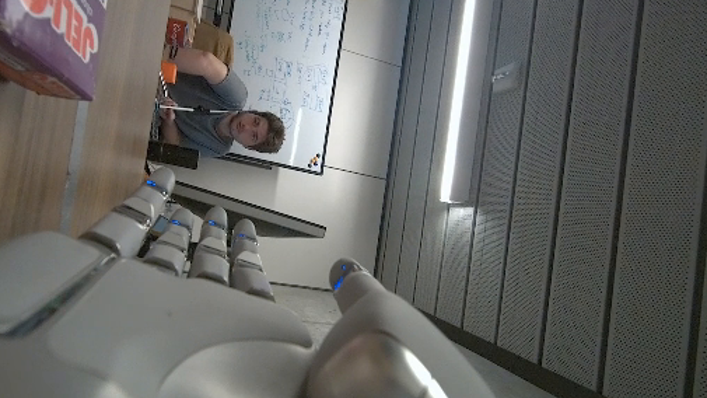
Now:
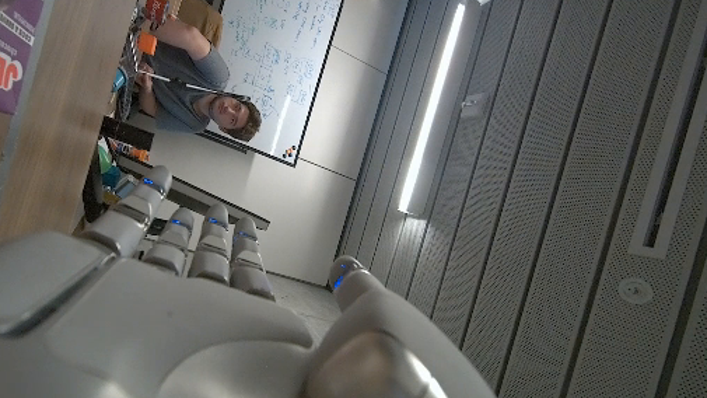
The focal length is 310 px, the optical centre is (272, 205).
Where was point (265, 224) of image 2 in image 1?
[321, 232]
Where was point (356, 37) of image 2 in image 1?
[364, 36]
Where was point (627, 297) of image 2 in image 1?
out of view
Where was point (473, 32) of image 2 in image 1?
[491, 5]
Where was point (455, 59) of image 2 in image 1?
[476, 35]
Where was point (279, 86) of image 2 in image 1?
[295, 97]
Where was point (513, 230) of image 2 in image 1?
[581, 200]
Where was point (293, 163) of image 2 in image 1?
[319, 171]
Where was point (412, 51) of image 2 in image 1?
[424, 38]
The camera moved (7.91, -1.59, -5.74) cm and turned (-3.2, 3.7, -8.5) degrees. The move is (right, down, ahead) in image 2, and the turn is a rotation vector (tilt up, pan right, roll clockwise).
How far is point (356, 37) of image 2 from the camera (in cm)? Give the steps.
Match in image 1: (364, 36)
Lens distortion: small, but non-square pixels can throw off triangulation
Estimated depth: about 244.6 cm
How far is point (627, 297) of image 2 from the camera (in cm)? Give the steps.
Match in image 1: out of view, so can't triangulate
Estimated depth: about 99.6 cm
